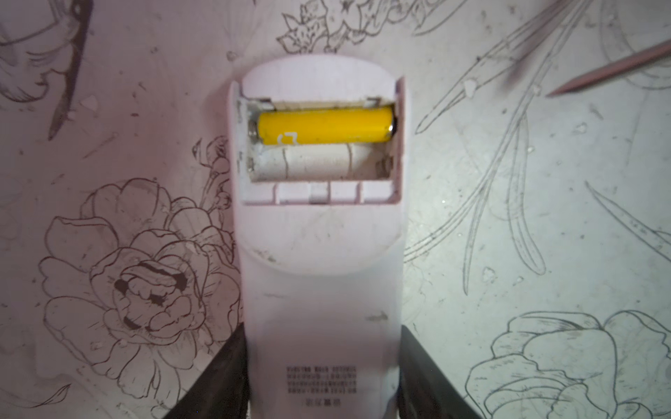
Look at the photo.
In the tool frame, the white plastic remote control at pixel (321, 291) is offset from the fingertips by 1 millimeter right, 30 millimeters up and 5 millimeters back.
